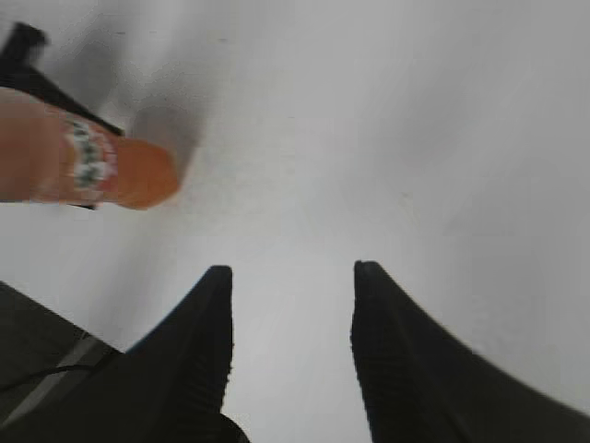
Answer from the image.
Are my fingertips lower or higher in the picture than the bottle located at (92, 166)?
lower
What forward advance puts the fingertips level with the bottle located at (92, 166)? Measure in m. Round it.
0.18
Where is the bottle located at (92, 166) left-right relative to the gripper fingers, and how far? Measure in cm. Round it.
left: 12
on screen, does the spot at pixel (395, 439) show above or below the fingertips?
below
